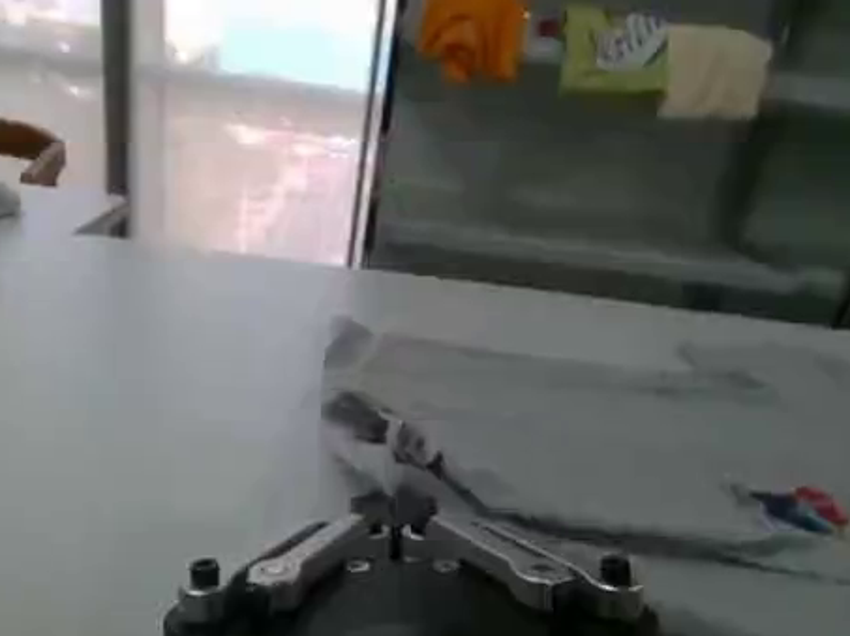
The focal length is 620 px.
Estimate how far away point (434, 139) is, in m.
1.525
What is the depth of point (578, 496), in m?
0.348
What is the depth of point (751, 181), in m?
1.499
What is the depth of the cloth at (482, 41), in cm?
110.2
